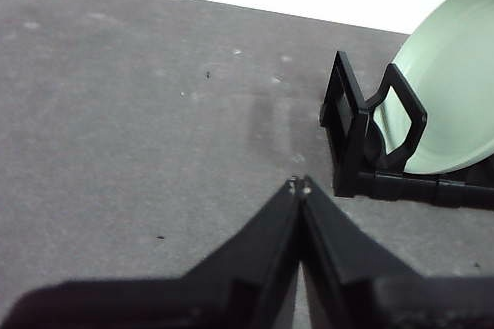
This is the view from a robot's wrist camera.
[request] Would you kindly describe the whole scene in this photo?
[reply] The view looks down on a plain, slightly speckled tabletop with a few small marks on it. A pale plate stands upright in a holder towards the upper right, and the dark gripper reaches in from the bottom edge. The rest of the surface is mostly empty.
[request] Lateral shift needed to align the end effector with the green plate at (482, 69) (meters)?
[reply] 0.156 metres right
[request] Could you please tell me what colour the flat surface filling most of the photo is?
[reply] The surface is grey.
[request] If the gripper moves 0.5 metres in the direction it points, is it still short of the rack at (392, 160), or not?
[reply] No
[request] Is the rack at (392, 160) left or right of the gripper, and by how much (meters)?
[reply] 0.076 metres right
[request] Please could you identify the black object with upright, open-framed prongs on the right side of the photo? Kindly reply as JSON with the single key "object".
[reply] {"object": "dish rack"}
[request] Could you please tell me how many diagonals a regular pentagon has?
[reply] A regular pentagon has five diagonals.
